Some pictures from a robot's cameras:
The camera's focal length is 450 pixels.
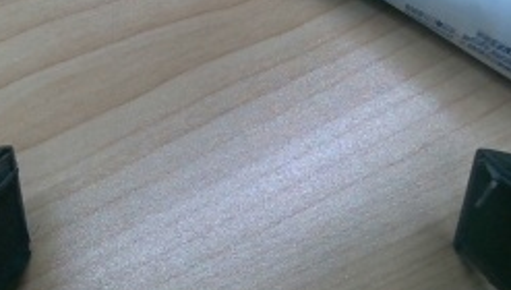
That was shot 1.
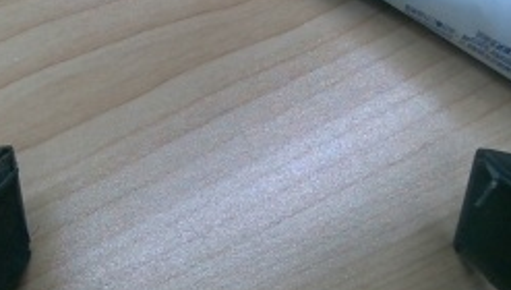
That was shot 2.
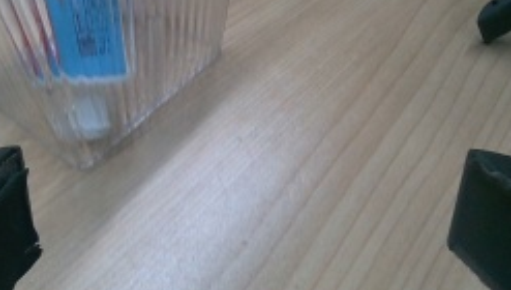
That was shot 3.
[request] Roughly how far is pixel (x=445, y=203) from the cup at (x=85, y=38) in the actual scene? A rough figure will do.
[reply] 16 cm
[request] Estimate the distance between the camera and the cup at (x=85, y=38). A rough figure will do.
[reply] 14 cm
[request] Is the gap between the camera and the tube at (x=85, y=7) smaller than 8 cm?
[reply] Nope
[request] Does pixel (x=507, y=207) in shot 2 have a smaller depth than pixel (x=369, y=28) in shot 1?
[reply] Yep
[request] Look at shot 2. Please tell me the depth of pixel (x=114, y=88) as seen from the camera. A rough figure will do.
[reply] 11 cm
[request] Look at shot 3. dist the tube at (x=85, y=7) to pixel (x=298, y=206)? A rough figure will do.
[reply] 11 cm
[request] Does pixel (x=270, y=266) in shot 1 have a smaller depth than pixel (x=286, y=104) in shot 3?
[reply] Yep
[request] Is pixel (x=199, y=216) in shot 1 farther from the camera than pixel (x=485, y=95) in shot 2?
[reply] Nope
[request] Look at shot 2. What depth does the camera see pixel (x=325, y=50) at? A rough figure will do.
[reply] 12 cm
